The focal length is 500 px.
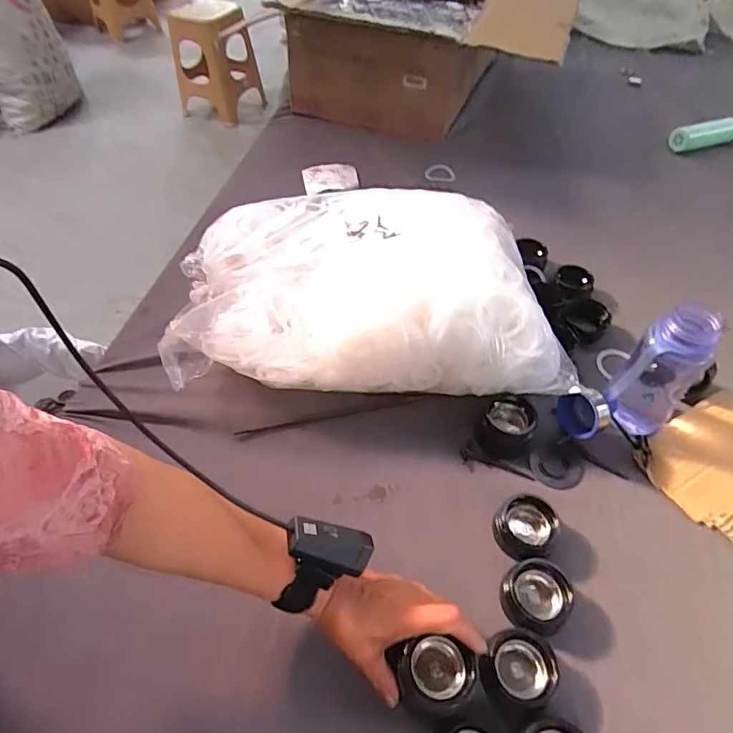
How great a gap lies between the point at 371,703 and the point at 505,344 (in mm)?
385

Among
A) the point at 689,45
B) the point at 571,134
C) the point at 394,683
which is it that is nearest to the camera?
the point at 394,683

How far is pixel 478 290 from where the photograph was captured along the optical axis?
22.07 inches

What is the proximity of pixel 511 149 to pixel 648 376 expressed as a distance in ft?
2.56

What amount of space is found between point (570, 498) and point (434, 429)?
0.573 feet

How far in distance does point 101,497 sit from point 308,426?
0.996 feet

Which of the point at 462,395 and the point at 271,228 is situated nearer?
the point at 462,395

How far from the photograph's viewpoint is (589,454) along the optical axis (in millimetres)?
599

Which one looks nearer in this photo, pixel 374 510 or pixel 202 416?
pixel 374 510

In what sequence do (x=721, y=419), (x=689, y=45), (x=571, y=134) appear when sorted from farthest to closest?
(x=689, y=45)
(x=571, y=134)
(x=721, y=419)

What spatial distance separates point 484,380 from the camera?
58.4 cm

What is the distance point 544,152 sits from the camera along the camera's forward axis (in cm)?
117.3

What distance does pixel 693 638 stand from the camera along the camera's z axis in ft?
1.65

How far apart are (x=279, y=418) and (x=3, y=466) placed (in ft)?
1.26

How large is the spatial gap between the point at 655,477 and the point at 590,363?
175mm

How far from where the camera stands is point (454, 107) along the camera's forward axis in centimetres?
112.4

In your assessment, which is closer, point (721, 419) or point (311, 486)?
point (311, 486)

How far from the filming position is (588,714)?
45.5cm

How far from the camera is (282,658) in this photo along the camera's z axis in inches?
19.16

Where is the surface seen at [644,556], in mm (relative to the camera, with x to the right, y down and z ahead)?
(303, 207, 542)

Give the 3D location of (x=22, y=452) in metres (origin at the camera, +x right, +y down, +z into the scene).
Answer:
(-0.197, 0.049, 0.285)

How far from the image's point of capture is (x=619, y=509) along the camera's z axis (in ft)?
1.86

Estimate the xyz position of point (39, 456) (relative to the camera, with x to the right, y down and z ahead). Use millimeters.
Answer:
(-192, 53, 293)
